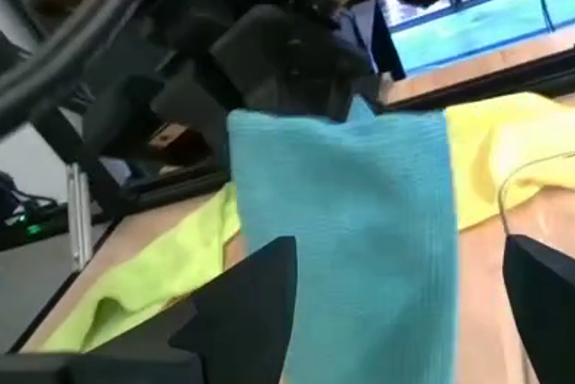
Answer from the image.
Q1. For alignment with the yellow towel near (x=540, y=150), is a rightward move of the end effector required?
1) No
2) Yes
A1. 2

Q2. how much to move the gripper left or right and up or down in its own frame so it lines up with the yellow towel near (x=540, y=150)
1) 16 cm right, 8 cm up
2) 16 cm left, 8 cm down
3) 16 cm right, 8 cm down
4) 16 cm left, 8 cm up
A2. 3

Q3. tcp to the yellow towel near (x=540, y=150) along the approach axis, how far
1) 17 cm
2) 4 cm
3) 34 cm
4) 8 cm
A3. 3

